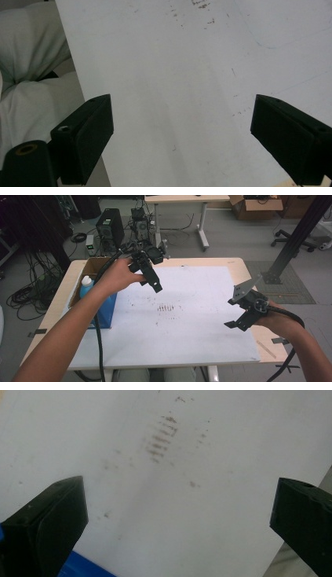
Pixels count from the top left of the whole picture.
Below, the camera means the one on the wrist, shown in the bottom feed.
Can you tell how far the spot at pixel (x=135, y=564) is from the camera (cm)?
The spot at pixel (x=135, y=564) sits about 34.0 cm away.
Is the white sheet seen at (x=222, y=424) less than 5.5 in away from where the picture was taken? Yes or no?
No
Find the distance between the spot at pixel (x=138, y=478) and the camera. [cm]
The depth is 32.9 cm.
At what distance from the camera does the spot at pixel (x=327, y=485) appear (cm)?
Roughly 43.9 cm from the viewpoint.
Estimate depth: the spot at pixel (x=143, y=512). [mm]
The camera is 333 mm from the spot at pixel (x=143, y=512).
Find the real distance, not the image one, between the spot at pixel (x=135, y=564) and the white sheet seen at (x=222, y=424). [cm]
It's about 25.8 cm.
